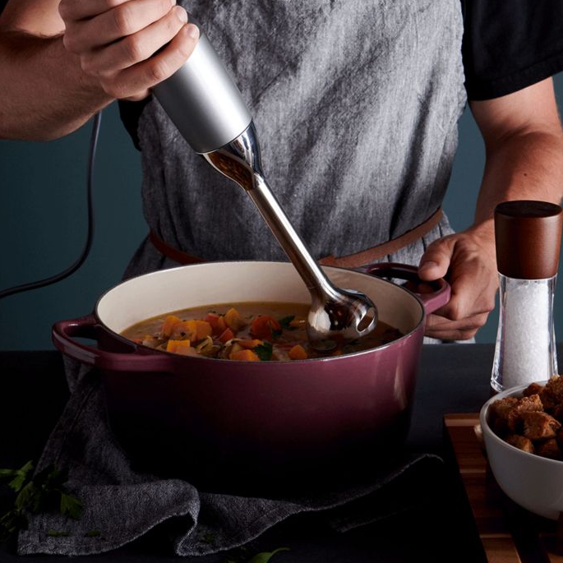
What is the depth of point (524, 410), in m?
0.757
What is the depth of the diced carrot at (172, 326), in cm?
101.3
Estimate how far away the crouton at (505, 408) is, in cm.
77.9
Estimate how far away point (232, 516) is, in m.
0.798
